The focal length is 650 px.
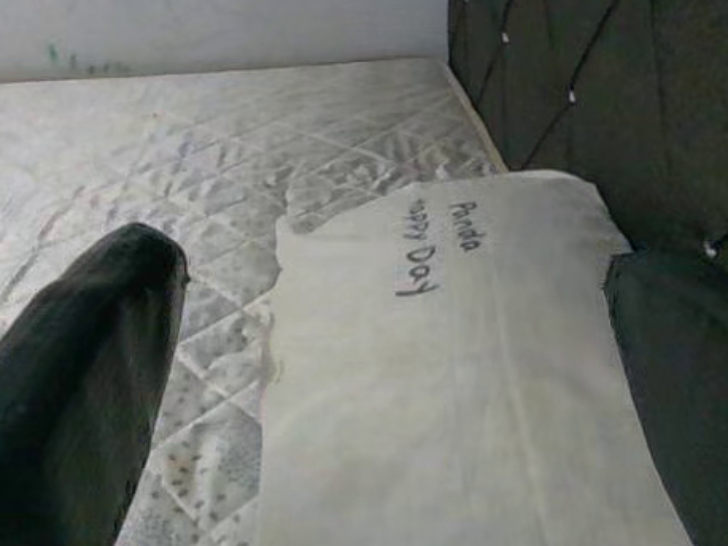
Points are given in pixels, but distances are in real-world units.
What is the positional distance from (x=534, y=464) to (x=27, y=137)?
1101 mm

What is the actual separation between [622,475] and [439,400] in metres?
0.10

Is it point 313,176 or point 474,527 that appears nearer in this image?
point 474,527

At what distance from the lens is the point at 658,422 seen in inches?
3.65

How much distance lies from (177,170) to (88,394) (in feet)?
3.25

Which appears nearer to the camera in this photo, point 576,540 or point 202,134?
point 576,540

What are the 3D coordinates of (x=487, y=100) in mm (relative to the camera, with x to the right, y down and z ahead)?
(201, -283, 1054)

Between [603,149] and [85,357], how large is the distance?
63.2 centimetres

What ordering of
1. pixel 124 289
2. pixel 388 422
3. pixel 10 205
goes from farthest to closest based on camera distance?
1. pixel 10 205
2. pixel 388 422
3. pixel 124 289

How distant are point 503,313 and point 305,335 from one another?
0.16m

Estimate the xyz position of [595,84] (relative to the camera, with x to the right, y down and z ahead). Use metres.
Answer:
(0.227, -0.185, 0.635)

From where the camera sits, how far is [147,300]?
0.273ft

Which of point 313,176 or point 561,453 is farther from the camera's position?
point 313,176

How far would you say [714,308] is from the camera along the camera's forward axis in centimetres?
8.0

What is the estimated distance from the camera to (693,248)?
19.31 inches

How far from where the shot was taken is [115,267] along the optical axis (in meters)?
0.08

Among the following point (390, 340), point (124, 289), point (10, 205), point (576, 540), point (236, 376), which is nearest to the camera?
point (124, 289)

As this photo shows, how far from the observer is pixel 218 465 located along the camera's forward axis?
56.7 centimetres

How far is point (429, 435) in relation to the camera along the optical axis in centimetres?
38.0

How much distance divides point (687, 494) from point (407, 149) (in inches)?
38.23

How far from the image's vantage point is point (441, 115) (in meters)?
1.13

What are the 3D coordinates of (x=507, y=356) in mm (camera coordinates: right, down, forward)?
(88, 51, 408)

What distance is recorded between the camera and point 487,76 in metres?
1.05
